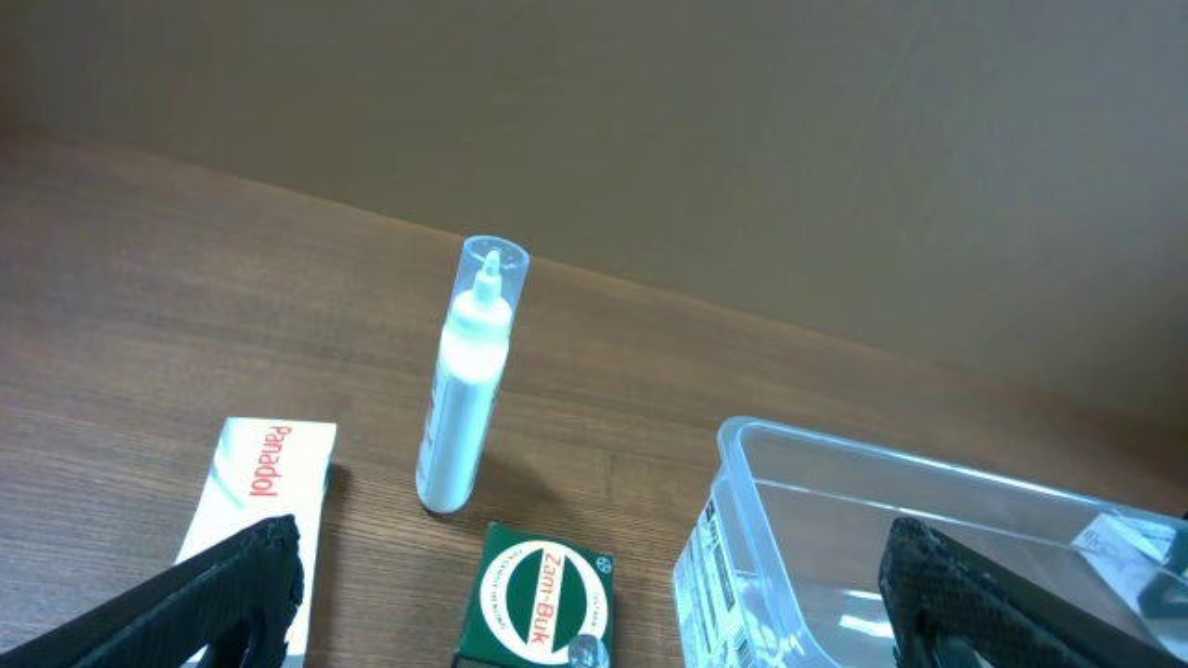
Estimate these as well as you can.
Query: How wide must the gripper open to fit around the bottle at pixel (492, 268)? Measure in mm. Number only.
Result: 28
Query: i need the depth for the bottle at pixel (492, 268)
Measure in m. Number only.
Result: 0.26
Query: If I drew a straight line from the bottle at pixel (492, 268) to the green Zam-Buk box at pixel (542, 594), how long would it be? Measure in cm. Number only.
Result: 14
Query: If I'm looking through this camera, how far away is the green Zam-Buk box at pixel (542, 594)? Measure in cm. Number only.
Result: 25
